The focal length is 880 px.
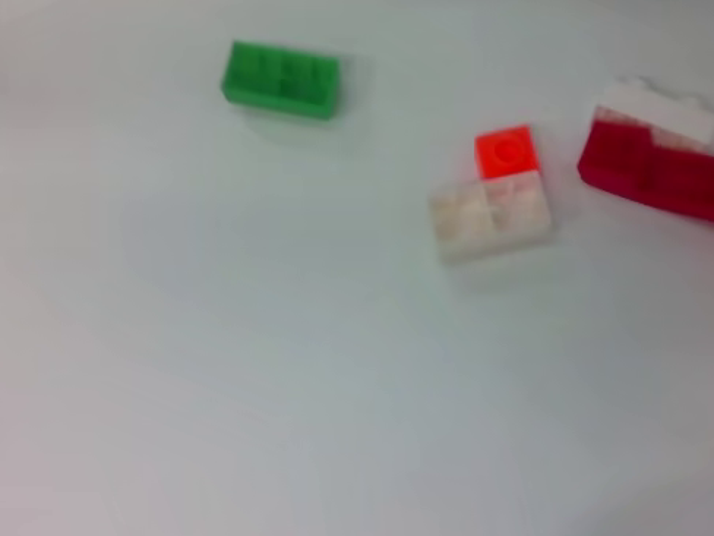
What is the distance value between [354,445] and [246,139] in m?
0.095

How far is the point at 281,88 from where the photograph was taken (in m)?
0.258

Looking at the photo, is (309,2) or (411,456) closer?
(411,456)

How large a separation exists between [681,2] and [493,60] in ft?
0.193

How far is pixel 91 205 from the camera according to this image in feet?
0.863

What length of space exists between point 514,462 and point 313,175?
9.9 centimetres

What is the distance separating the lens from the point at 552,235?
0.249 metres

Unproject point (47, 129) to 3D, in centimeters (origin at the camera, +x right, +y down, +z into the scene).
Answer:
(-9.3, -4.2, 27.1)

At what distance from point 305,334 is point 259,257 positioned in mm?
26

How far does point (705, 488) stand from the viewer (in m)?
0.227

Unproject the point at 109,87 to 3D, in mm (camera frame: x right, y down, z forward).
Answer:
(-75, -55, 273)

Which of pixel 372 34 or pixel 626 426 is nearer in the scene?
pixel 626 426

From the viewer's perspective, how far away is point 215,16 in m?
0.277

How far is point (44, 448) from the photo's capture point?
0.803 ft

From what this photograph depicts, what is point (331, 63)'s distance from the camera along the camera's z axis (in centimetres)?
25.8

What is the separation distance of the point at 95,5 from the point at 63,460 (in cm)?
13.9

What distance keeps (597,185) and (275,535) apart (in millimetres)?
129

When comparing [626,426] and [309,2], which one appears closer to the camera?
[626,426]

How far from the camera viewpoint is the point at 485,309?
0.802 ft

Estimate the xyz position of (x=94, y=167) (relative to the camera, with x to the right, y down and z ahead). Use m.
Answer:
(-0.078, -0.030, 0.266)

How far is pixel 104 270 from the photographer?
257 mm
